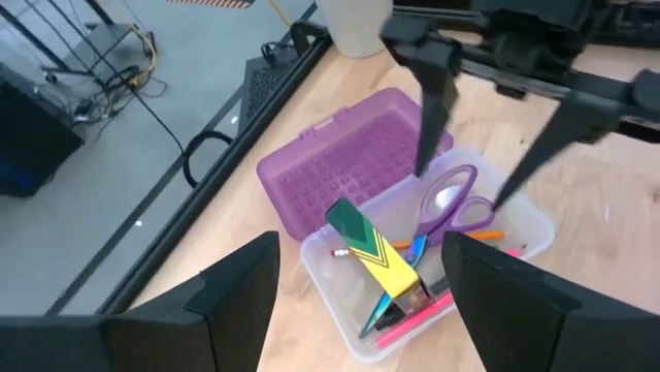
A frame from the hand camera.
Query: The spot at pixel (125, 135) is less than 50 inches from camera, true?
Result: no
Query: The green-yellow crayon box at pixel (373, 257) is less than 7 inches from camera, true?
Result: no
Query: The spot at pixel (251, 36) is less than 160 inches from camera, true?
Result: yes
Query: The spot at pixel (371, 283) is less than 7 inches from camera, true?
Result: no
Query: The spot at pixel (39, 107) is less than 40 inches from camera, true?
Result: no
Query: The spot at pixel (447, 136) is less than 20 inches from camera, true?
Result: yes
